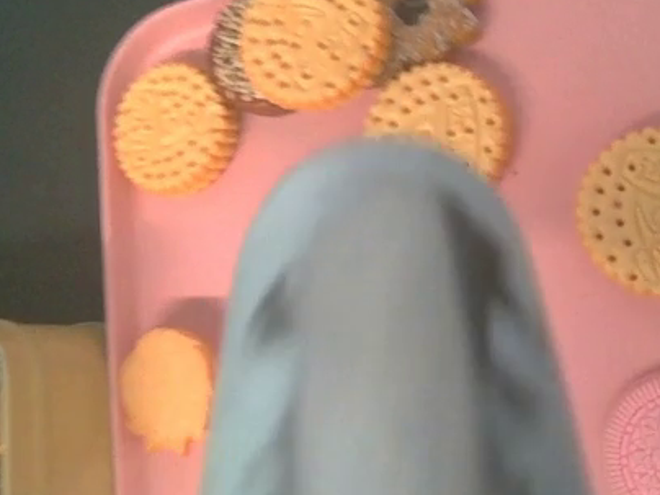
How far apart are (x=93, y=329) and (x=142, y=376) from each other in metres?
0.035

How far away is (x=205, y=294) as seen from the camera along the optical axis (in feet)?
0.823

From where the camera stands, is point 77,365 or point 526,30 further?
point 77,365

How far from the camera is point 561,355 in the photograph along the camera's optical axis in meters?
0.198

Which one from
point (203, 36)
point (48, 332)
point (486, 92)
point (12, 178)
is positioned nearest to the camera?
point (486, 92)

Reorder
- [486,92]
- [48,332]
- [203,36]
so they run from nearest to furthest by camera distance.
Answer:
[486,92] < [48,332] < [203,36]

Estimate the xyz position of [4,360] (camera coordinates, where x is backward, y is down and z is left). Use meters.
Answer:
(-0.215, 0.033, 0.094)

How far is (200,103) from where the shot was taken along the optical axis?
0.820ft

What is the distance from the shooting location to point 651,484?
18.0 cm

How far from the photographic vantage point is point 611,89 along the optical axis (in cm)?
19.9

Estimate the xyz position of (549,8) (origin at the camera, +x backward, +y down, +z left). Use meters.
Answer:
(-0.210, -0.073, -0.068)

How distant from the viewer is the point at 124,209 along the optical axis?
0.266m

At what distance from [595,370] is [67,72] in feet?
0.765

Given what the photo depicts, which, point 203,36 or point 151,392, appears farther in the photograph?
point 203,36

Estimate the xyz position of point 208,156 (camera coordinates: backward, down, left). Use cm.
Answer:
(-24.5, -3.1, 4.1)

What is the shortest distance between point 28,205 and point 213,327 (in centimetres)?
10.5

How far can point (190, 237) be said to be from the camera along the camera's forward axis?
257mm

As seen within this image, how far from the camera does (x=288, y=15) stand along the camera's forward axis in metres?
0.218

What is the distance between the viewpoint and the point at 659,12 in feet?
0.642

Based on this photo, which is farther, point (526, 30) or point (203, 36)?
point (203, 36)

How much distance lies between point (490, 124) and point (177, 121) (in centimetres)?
11.2

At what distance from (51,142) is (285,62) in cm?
12.6
